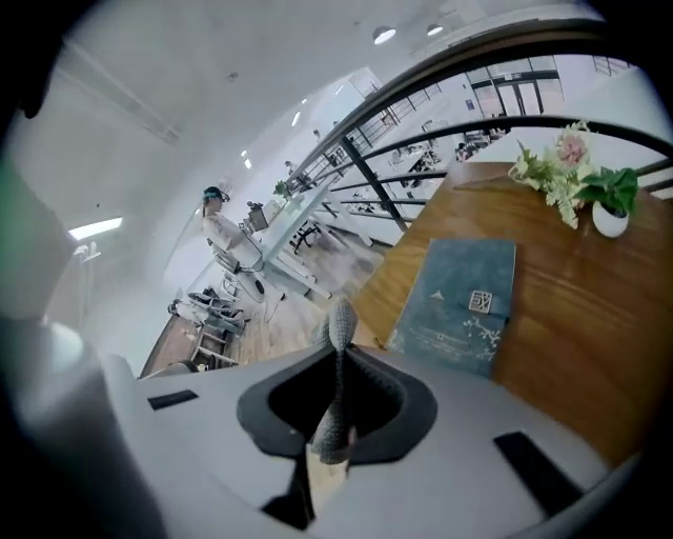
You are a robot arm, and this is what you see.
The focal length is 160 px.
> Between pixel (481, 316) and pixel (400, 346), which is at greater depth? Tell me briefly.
That's pixel (400, 346).
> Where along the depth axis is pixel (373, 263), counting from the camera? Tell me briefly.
I'd say 1.44 m.
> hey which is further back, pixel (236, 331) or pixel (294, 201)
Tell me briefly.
That's pixel (236, 331).
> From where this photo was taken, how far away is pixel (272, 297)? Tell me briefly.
Somewhere near 2.65 m.
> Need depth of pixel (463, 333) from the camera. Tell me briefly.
Pixel (463, 333) sits about 0.16 m away.
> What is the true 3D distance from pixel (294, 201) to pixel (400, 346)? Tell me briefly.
Roughly 1.59 m in a straight line.
